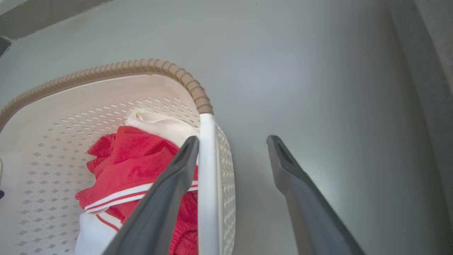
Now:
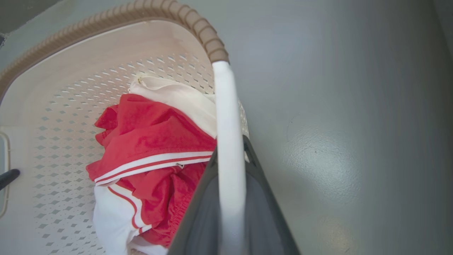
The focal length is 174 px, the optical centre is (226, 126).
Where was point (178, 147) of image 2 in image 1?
hidden
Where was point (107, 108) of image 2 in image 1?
[102, 137]
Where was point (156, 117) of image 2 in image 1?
[150, 148]
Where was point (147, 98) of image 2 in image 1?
[142, 130]
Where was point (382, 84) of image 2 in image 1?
[351, 124]
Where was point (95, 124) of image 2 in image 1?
[88, 152]
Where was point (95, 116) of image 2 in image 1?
[88, 144]
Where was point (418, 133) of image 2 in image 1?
[385, 168]
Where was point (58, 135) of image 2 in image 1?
[51, 162]
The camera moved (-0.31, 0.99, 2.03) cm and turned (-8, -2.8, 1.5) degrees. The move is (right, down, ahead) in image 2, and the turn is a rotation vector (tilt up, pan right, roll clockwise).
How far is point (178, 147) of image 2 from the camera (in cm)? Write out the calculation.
Same point in image 1: hidden, so can't triangulate
Depth by eye ≈ 17.5 cm
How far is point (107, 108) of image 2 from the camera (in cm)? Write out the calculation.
Same point in image 1: (102, 137)
Lens distortion: small
Corrected for the turn = (102, 137) rotated by (8, 2.8, -1.5) degrees = (114, 116)
Disparity in y = 116 - 108 = 8 px, too small to triangulate
Depth by eye ≈ 23.8 cm
